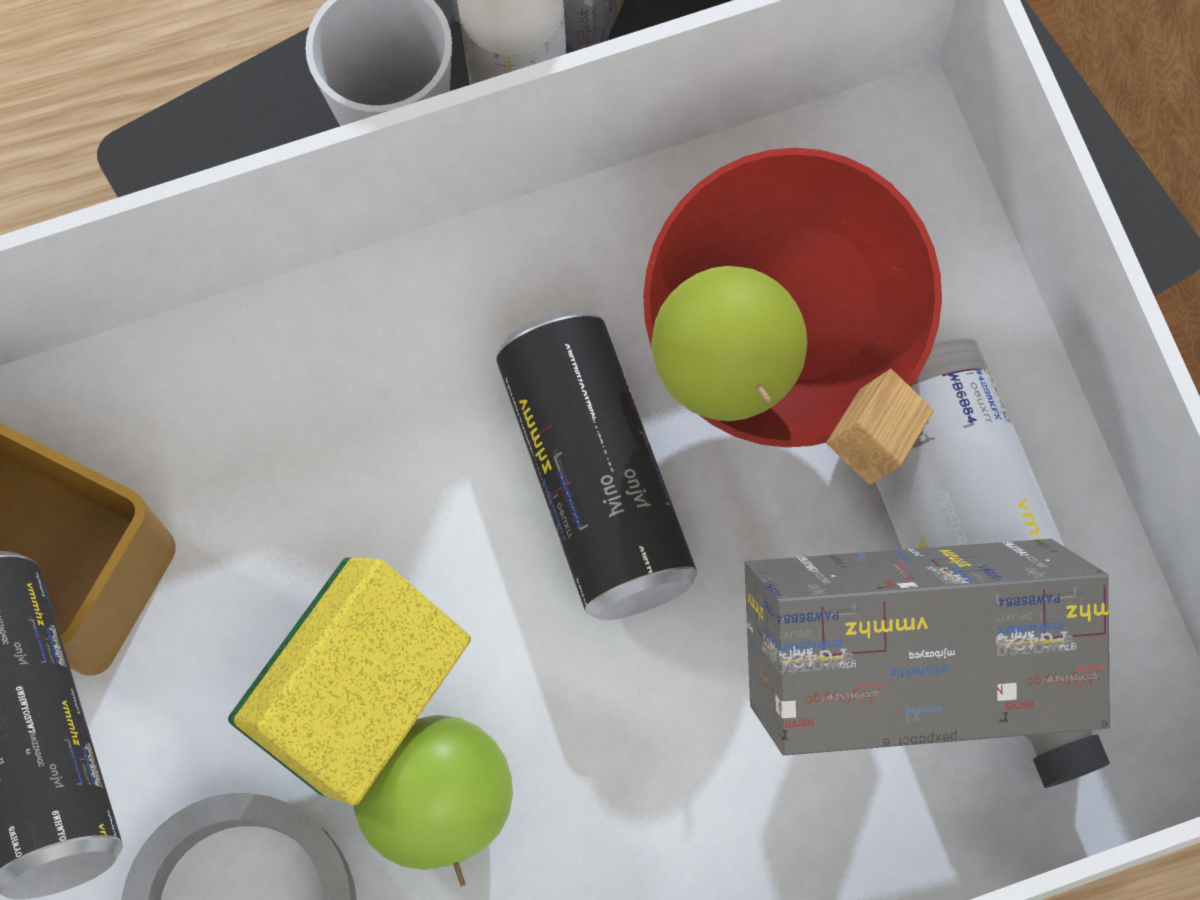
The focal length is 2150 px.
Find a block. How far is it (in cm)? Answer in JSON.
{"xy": [880, 427], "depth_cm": 88.9}
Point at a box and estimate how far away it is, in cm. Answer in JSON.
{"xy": [927, 645], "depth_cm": 83.2}
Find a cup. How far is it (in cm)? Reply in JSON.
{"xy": [378, 55], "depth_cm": 101.9}
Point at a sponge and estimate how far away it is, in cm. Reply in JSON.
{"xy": [350, 679], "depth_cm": 88.6}
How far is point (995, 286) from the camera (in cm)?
102.8
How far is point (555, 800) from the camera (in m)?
0.960
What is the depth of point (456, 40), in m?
1.072
